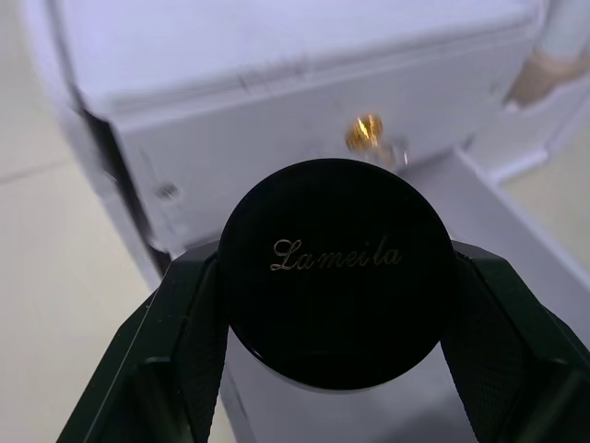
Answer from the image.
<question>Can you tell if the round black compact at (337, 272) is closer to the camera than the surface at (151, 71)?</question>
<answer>yes</answer>
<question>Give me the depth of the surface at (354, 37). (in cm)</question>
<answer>~12.2 centimeters</answer>
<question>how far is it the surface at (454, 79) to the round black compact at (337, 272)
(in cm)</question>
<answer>~10.1 centimeters</answer>
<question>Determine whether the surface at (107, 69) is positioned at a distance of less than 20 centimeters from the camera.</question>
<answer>yes</answer>
